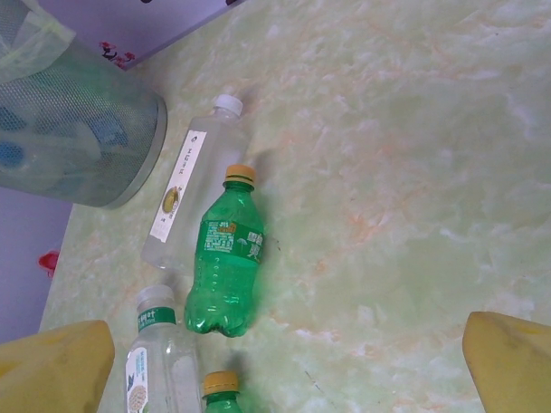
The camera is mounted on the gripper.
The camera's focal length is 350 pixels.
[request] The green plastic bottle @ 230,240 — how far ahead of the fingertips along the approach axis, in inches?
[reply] 7.8 in
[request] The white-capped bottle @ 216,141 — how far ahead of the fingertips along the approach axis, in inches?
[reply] 11.7 in
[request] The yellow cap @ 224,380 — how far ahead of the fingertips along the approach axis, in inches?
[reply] 5.4 in
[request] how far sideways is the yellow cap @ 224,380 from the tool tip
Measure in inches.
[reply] left: 2.0 in
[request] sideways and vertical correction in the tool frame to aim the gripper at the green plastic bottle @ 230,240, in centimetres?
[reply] left: 4.6 cm; down: 9.5 cm
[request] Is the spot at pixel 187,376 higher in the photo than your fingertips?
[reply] no
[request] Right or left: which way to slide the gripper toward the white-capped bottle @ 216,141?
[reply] left
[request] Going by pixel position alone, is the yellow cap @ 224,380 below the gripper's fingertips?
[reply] yes
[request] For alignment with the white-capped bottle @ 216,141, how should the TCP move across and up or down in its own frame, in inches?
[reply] left: 2.8 in; down: 1.3 in
